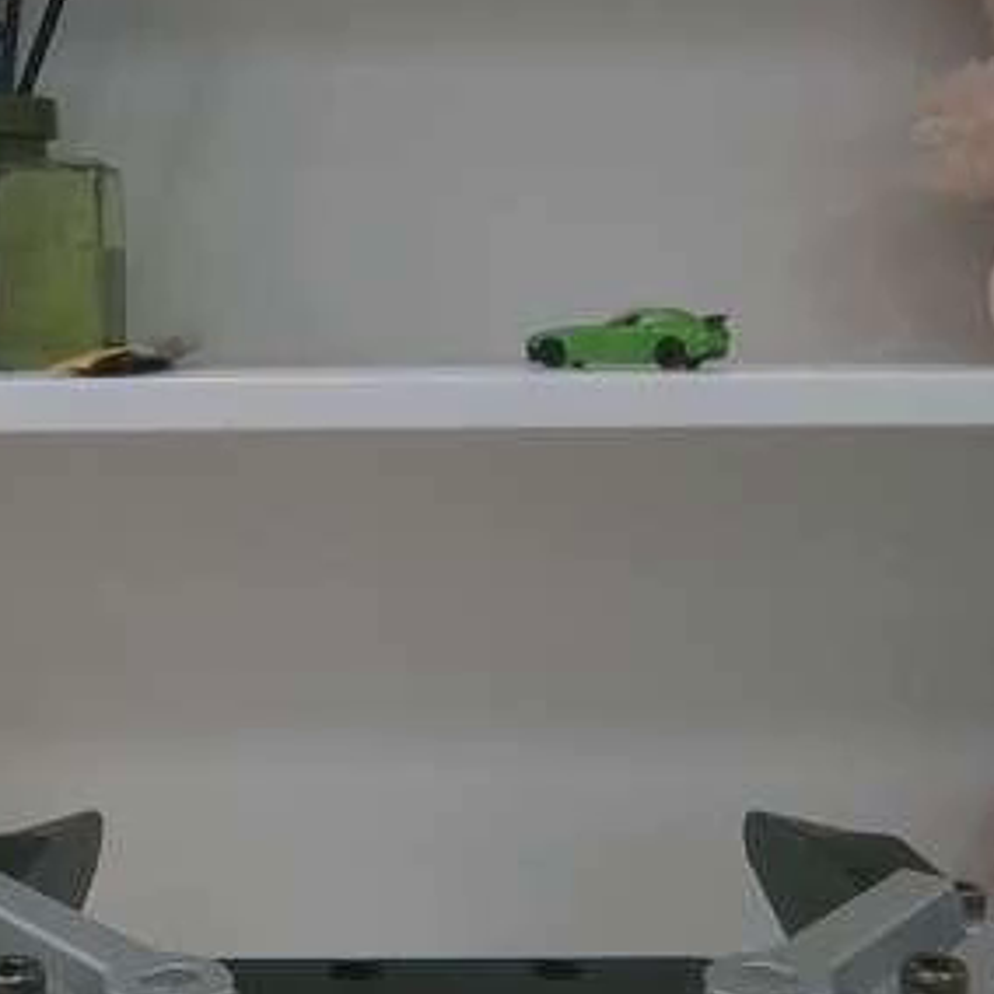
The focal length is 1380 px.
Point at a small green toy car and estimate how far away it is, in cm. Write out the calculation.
Pixel: (656, 337)
Opposite edges: (530, 339), (729, 339)
Size in pixels = 729 − 530 = 199 px
Real size ≈ 8.0 cm
Distance from the camera = focal length × real size / size in pixels = 1380 × 8.0 / 199 = 55.5 cm
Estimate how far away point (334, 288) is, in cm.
71.4
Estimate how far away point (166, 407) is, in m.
0.48
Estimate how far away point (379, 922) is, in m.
0.76
